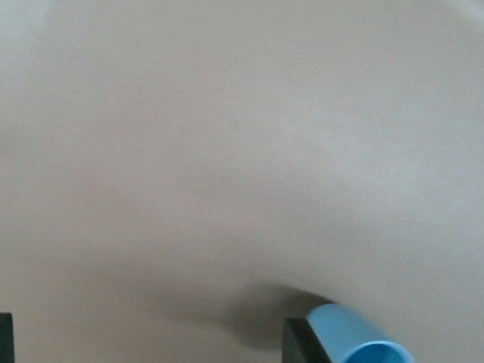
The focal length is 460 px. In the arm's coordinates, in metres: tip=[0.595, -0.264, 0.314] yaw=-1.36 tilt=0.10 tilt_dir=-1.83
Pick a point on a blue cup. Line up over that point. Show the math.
Blue cup: pixel (356, 347)
Spot straight below the gripper: (140, 189)
Error right in the image ≈ 0.193 m
Error up in the image ≈ -0.136 m
Image right, in the arm's axes = (cos(yaw), sin(yaw)) = (cos(-1.36), sin(-1.36)) = (0.209, -0.978)
Image up, in the arm's axes = (-sin(yaw), cos(yaw)) = (0.978, 0.209)
Move = error right × image right + error up × image up = 0.193 × (0.209, -0.978) + (-0.136) × (0.978, 0.209) = (-0.093, -0.217) m
New position = tip + move = (0.595, -0.264) + (-0.093, -0.217) = (0.502, -0.481) m
Distance to move = √((-0.093)² + (-0.217)²) = 0.236 m
Lined up to begin with (within 0.02 m)? 0.236 ≥ 0.02, so no
